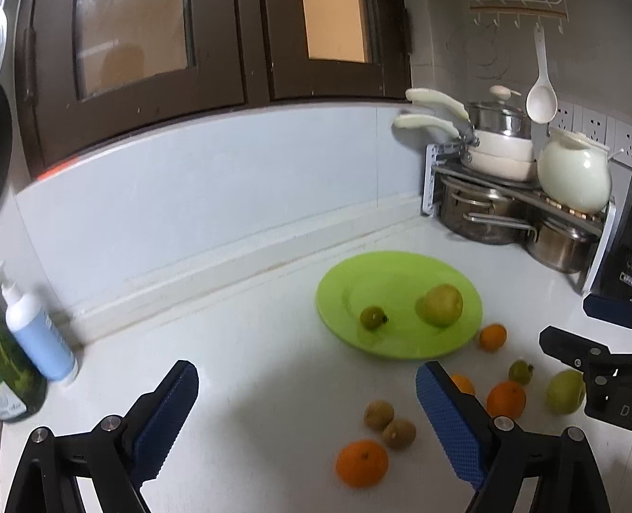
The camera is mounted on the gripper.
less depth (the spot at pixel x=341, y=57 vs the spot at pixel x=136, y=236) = the spot at pixel x=136, y=236
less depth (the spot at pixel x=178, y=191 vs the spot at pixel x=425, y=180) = the spot at pixel x=178, y=191
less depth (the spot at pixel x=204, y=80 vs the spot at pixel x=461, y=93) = the spot at pixel x=204, y=80
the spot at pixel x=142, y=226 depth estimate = 34.4 cm
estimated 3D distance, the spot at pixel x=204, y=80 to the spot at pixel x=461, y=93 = 55.5 cm
